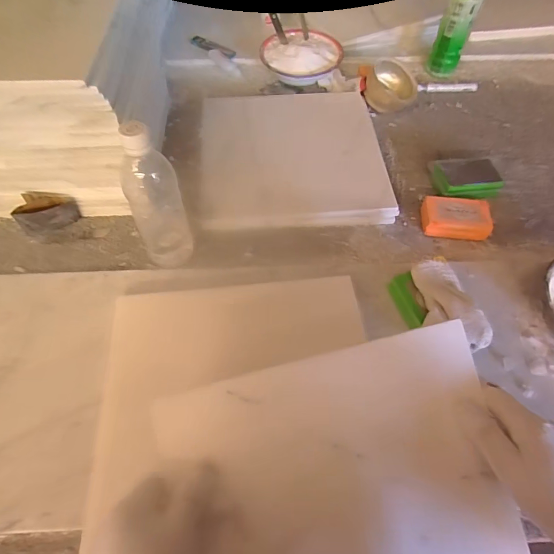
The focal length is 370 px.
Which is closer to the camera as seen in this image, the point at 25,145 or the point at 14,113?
the point at 14,113

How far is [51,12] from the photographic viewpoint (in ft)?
1.622

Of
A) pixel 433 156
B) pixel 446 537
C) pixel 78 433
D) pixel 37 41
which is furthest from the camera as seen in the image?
pixel 433 156

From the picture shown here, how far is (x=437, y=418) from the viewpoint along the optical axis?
0.354 meters

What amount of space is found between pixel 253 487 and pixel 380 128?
0.668m

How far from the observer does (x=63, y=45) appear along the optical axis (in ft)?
1.521

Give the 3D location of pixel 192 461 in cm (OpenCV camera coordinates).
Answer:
(-7.2, 15.6, 31.7)

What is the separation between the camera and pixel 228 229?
54.8 centimetres

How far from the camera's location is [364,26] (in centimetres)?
83.9

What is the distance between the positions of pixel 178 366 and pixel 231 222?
0.223 meters

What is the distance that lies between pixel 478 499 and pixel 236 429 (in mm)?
230

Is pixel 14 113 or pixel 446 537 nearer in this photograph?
pixel 446 537

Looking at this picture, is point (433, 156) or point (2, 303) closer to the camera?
point (2, 303)

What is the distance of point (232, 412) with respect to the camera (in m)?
0.337

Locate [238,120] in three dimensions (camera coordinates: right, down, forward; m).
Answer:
(-0.065, -0.269, 0.639)

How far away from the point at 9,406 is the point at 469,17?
951 mm

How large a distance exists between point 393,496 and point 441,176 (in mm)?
466

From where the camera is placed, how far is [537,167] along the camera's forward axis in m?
0.636

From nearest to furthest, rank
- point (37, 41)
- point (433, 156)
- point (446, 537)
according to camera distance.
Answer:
1. point (446, 537)
2. point (37, 41)
3. point (433, 156)

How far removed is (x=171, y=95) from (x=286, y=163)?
306 mm

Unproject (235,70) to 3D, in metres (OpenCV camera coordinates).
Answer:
(-0.087, -0.436, 0.788)

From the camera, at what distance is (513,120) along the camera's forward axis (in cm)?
72.5

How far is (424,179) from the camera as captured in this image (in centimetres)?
64.0
